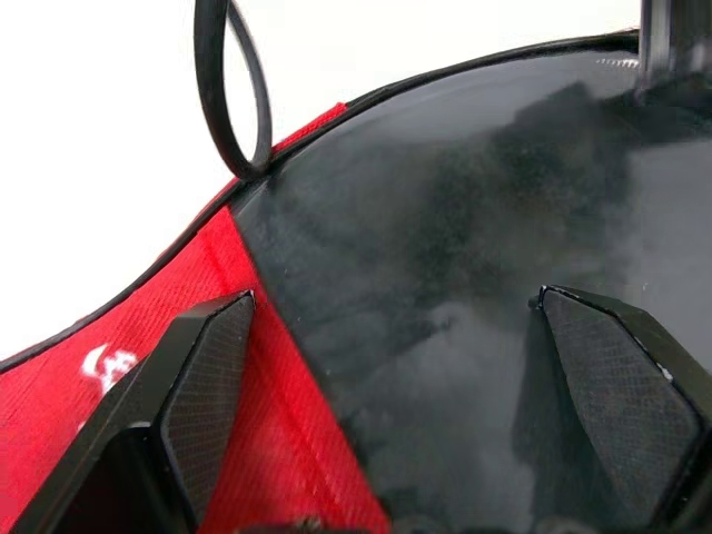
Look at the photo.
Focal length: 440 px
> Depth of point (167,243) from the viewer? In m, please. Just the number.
0.127
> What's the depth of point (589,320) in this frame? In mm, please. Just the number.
84
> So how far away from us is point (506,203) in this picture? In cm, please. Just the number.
11.7
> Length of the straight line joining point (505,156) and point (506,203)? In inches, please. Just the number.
0.6
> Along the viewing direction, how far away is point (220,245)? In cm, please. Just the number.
12.4
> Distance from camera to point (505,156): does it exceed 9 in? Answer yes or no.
No
